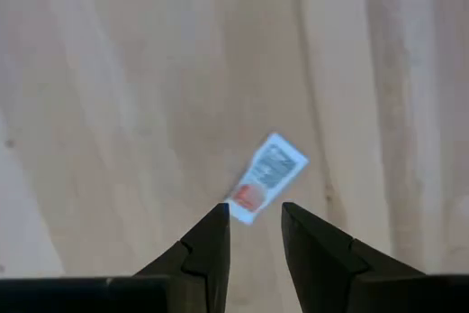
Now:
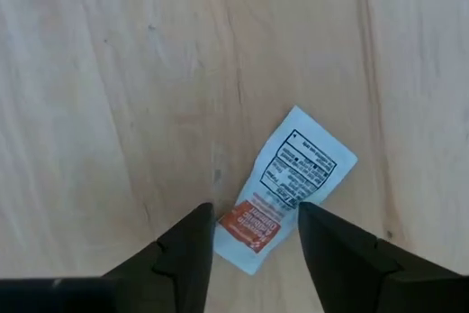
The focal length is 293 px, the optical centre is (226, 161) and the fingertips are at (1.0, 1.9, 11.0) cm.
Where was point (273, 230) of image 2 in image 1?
[260, 199]
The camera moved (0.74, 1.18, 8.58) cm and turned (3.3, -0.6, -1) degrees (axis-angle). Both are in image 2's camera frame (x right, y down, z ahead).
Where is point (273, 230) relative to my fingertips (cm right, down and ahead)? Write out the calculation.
In image 1: (260, 199)
Lens distortion: small, but there's too little parallax to triangulate reliably
Depth by eye ≈ 10.8 cm
Right of the camera = (x - centre x) · depth / focal length = (273 - 226) · 10.8 / 293 = 1.7 cm
Down from the camera = (y - centre y) · depth / focal length = (230 - 161) · 10.8 / 293 = 2.5 cm
From the fingertips = (right, down, depth) - fingertips = (1.7, 2.5, 10.8) - (1.0, 1.9, 11.0) = (0.7, 0.6, -0.2) cm
Would closing now pinch that exact spot? yes
